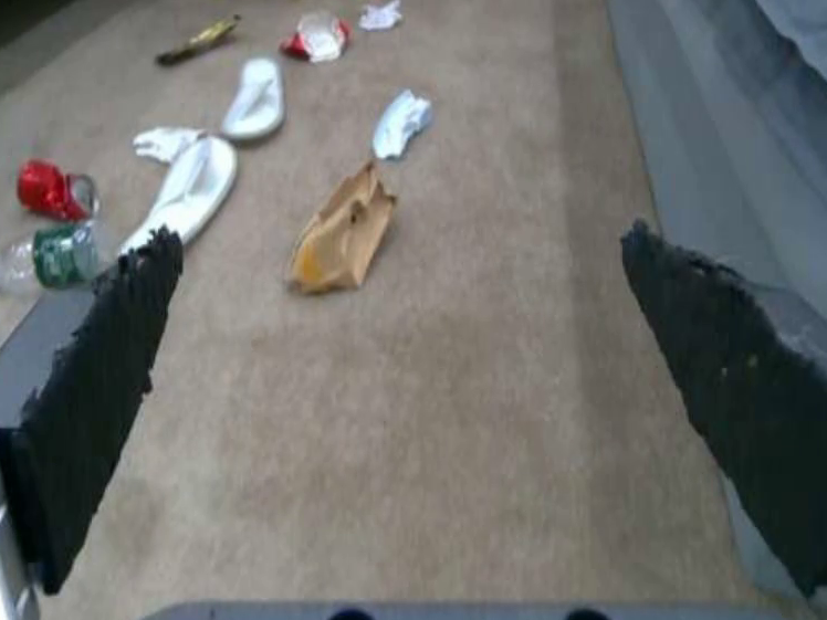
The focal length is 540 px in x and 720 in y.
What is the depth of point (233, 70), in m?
1.146
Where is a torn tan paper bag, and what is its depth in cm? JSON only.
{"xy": [336, 245], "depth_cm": 68.2}
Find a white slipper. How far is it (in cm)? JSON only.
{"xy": [255, 113], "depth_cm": 95.9}
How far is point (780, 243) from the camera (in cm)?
40.3
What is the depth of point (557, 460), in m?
0.525
